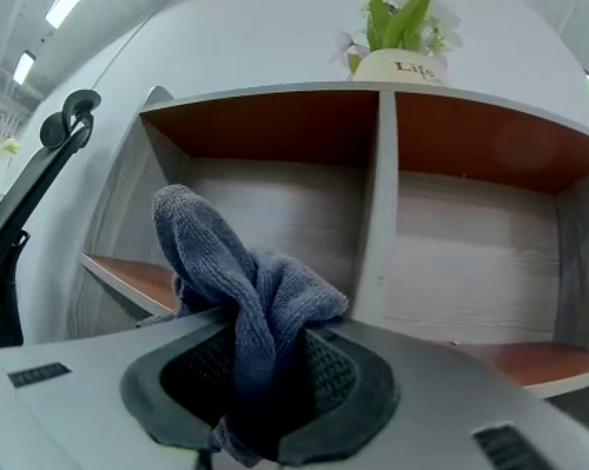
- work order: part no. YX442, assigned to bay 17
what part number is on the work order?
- the part number is YX442.
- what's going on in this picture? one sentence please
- a gripper is holding up a bunched cloth in front of an empty wooden shelf unit with a potted plant on top.
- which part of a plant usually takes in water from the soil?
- the roots
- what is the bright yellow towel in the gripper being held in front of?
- the towel is blue-grey, not yellow; it's in front of a shelf unit
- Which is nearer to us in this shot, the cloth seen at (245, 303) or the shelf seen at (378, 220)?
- the cloth
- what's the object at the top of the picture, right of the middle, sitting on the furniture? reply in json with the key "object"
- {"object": "potted plant"}
